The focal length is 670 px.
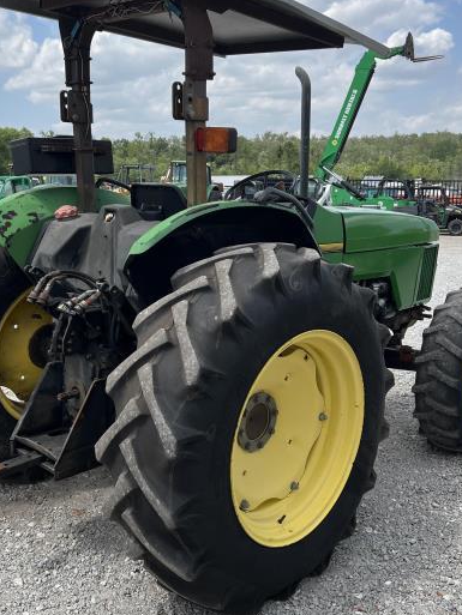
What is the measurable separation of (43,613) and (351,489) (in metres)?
1.26

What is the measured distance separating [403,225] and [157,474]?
2991 millimetres

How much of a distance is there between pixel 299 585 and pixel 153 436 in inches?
42.0

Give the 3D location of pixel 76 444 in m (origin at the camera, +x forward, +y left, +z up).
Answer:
(2.58, 0.61, -0.54)

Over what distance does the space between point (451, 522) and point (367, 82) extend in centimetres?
1272

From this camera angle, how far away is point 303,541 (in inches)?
96.9

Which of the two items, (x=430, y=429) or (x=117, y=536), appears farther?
(x=430, y=429)

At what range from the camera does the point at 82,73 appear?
10.7 feet

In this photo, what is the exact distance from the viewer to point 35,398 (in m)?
2.98

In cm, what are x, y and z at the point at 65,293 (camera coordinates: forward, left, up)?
(309, 77, 7)

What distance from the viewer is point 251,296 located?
2140 mm

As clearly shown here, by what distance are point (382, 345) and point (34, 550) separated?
171 cm

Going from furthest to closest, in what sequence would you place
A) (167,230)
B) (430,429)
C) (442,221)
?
(442,221) > (430,429) > (167,230)

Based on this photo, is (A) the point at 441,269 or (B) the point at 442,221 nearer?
(A) the point at 441,269

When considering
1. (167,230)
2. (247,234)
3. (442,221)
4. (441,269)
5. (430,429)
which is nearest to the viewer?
(167,230)

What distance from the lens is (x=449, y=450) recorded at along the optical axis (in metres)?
3.81

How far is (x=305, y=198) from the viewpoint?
361cm

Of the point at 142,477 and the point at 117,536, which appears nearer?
the point at 142,477

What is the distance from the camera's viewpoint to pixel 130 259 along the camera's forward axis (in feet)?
7.99

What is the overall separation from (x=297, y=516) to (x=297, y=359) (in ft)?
1.99

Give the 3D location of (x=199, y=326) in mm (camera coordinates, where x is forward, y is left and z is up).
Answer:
(2044, 97, -59)

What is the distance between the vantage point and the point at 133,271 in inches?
104

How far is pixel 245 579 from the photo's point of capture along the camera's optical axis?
223 centimetres
